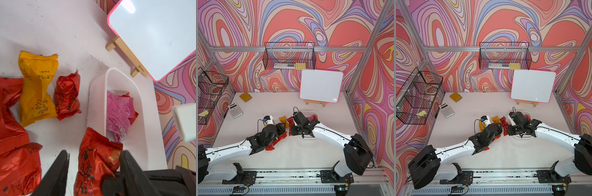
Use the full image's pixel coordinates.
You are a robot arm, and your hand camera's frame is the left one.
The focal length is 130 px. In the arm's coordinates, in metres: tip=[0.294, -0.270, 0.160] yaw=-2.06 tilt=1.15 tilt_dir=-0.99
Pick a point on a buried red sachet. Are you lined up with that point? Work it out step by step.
Buried red sachet: pixel (133, 114)
Spot straight below the gripper: (30, 156)
Error right in the image ≈ 0.242 m
Error up in the image ≈ 0.087 m
Image right, in the arm's axes = (cos(yaw), sin(yaw)) = (cos(-2.06), sin(-2.06)) = (-0.470, -0.883)
Image up, in the arm's axes = (-sin(yaw), cos(yaw)) = (0.883, -0.470)
Move = error right · image right + error up · image up = 0.242 · (-0.470, -0.883) + 0.087 · (0.883, -0.470) = (-0.037, -0.255) m
Goal = tip + move = (0.294, -0.270) + (-0.037, -0.255) = (0.257, -0.525) m
Distance to move = √((-0.037)² + (-0.255)²) = 0.258 m
Lined up (within 0.02 m)? 0.258 ≥ 0.02, so no
